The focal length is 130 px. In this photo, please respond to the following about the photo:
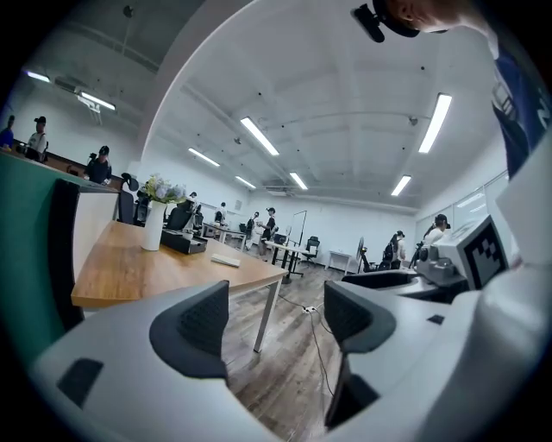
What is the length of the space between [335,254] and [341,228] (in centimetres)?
106.3

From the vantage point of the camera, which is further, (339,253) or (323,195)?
(323,195)

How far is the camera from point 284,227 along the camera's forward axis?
588.0 cm

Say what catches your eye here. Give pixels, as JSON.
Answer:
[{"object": "white vase", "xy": [153, 227]}, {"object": "glasses case", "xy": [227, 260]}]

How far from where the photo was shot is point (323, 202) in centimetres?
549.2

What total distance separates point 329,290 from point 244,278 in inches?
22.19

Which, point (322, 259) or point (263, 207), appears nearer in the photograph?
point (322, 259)

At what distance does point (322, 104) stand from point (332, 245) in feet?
14.884

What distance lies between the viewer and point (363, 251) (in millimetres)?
3589

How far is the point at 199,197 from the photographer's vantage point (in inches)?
190.39

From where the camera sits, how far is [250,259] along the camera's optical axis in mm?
959

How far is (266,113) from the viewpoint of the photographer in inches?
100.82

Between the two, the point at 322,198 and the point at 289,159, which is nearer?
the point at 289,159

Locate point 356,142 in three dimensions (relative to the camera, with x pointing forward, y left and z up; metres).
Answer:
(2.913, -2.138, 2.117)

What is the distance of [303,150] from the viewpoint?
3850 millimetres

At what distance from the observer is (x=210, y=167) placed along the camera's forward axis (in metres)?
5.008

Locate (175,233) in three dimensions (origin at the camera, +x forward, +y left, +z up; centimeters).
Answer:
(68.8, 63.5, -7.9)

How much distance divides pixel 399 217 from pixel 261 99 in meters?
5.900
